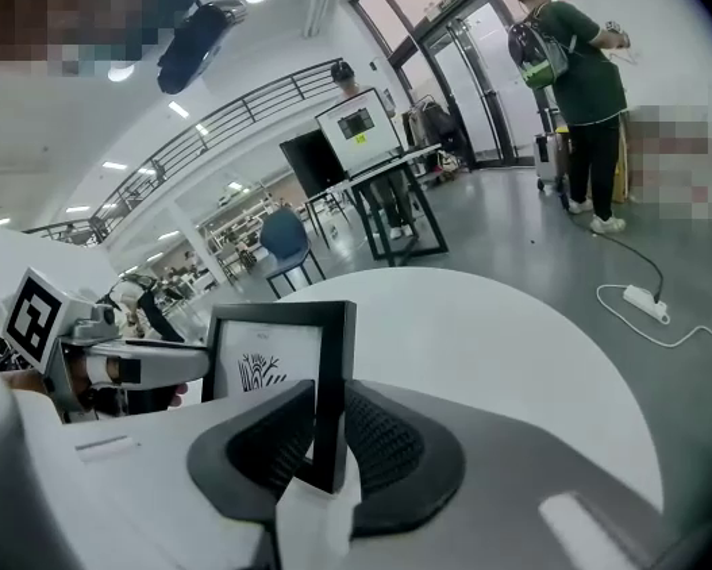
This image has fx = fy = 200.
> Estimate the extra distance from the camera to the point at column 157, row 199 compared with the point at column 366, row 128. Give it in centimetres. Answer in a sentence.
It's 189 centimeters deeper.
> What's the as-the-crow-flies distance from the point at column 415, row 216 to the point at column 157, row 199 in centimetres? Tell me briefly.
Best guess: 513 centimeters.
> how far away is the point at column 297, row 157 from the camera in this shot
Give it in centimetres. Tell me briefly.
Looks like 133 centimeters.
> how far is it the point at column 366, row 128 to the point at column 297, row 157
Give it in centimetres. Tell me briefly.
approx 56 centimeters
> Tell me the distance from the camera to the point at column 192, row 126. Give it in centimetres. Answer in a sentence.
Its depth is about 288 centimeters.
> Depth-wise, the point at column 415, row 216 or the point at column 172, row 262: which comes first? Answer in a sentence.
The point at column 415, row 216 sits closer.
